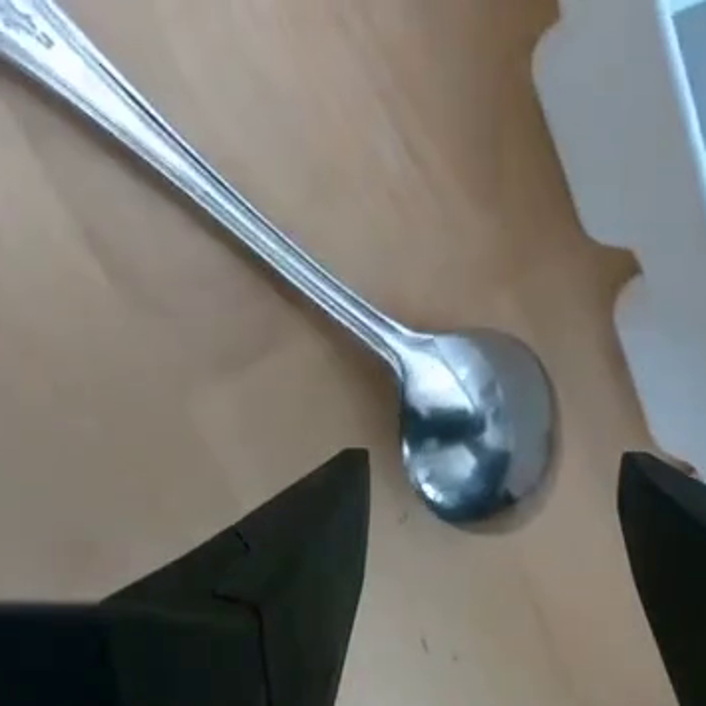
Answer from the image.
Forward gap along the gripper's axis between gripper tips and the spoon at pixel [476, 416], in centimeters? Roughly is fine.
3 centimeters
